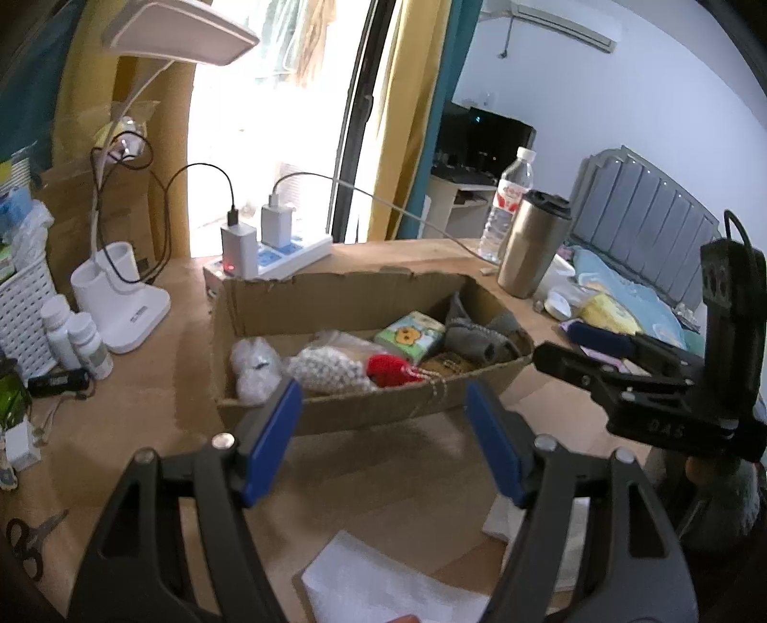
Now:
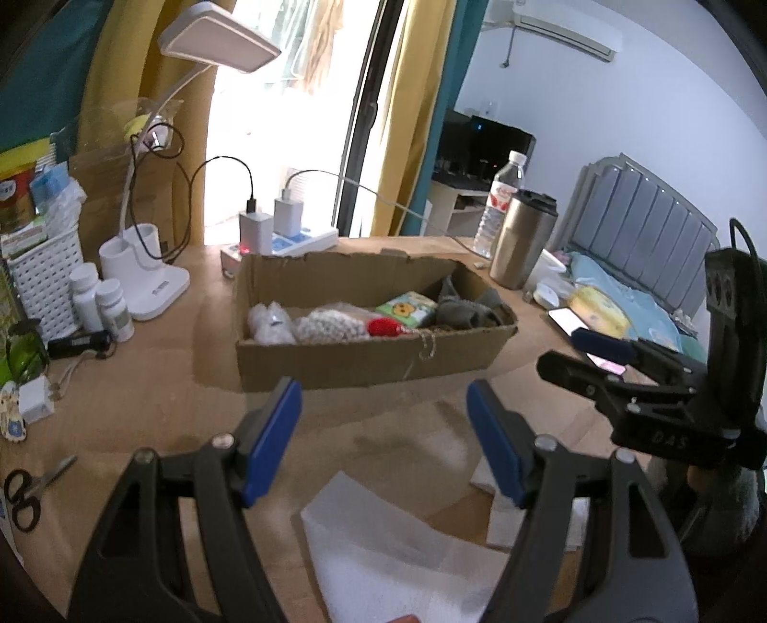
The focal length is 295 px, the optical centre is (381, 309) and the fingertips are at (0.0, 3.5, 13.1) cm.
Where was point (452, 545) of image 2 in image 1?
[459, 596]
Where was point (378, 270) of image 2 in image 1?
[377, 289]
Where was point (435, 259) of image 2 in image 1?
[440, 274]
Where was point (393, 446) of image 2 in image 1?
[398, 497]
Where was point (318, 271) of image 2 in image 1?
[309, 293]
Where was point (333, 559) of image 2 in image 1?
[336, 615]
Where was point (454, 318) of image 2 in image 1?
[465, 349]
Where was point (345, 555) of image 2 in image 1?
[349, 611]
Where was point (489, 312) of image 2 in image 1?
[506, 342]
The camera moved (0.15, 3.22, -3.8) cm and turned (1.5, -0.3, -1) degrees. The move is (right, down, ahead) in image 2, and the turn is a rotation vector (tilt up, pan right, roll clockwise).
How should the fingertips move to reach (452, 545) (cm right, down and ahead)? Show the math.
In image 1: (459, 596)
Lens distortion: too large to triangulate
Depth by eye ≈ 15.1 cm
Right of the camera ≈ 5.0 cm
Down from the camera ≈ 16.3 cm
From the fingertips = (right, down, depth) − fingertips = (5.0, 16.3, 15.1) − (0.0, 3.5, 13.1) = (5.0, 12.8, 2.0) cm
Is that point where the fingertips would close? no
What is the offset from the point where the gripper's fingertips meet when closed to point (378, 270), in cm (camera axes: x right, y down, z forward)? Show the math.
In image 1: (377, 289)
Lens distortion: small
Corrected for the turn = (377, 289) rotated by (-1.5, 0.3, 1) degrees = (379, 297)
Shift in y = 297 − 270 = 27 px
Pixels from centre = 297 − 309 = -12 px
Depth = (focal length × move down − pixels from centre × move ahead) / shift = (295 × 3.22 − (-12) × (-3.8)) / 27 = (949.9 − 45.6) / 27 = 904.3 / 27 = 33.5 cm
Right of the camera = (x − centre x) × depth / focal length = (378 − 381) × 33.5 / 295 = -0.3 cm
Down from the camera = (y − centre y) × depth / focal length = (270 − 309) × 33.5 / 295 = -4.4 cm
From the fingertips = (right, down, depth) − fingertips = (-0.3, -4.4, 33.5) − (0.0, 3.5, 13.1) = (-0.3, -7.9, 20.4) cm
Is that point where the fingertips would close? no
